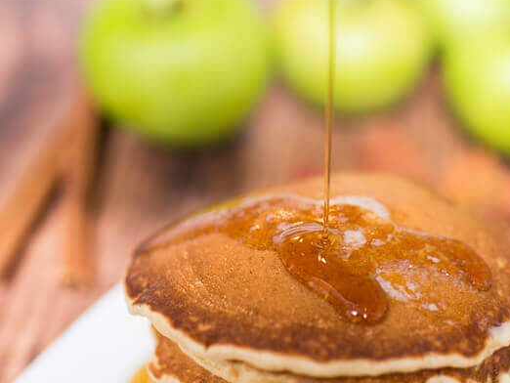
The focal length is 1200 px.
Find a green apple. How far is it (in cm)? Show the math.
Location: (176, 52)
Edges: (82, 32), (266, 71)
Apparent size = sqrt((266 - 82)^2 + (71 - 32)^2) = 188 px
Physical size: about 7.1 cm
Distance = focal length * physical size / apparent size = 1200 * 7.1 / 188 = 45.3 cm
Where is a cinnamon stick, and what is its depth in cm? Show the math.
Location: (79, 197)
Edges: (75, 285), (85, 96)
Apparent size = sqrt((85 - 75)^2 + (285 - 96)^2) = 189 px
Physical size: about 7.0 cm
Distance = focal length * physical size / apparent size = 1200 * 7.0 / 189 = 44.4 cm
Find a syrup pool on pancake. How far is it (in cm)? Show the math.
Location: (344, 251)
Edges: (159, 234), (490, 283)
Apparent size = sqrt((490 - 159)^2 + (283 - 234)^2) = 335 px
Physical size: about 8.7 cm
Distance = focal length * physical size / apparent size = 1200 * 8.7 / 335 = 31.2 cm
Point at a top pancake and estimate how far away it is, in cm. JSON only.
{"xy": [305, 322], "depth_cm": 29.5}
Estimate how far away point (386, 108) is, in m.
0.507
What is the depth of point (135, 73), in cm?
44.4
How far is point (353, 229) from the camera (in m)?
0.318
